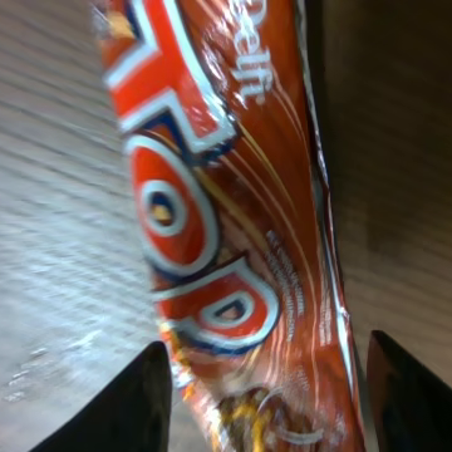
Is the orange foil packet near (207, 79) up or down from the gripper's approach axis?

Up.

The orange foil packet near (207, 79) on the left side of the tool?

yes

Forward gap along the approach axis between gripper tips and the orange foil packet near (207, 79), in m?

About 0.015m.

